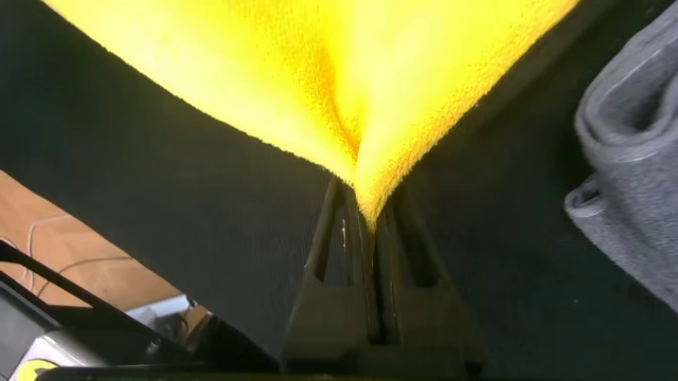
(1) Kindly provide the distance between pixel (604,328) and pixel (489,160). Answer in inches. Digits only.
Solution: 4.6
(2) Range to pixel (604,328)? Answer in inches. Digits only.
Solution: 7.4
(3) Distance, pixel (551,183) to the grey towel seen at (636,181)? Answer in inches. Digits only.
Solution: 2.1
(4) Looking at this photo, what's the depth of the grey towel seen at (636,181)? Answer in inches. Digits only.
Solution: 4.5
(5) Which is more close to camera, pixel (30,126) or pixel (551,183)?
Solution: pixel (551,183)
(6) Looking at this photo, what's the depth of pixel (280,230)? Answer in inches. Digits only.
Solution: 8.4
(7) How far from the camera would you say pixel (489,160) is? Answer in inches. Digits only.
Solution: 6.8
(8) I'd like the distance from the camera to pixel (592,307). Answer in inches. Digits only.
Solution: 7.3
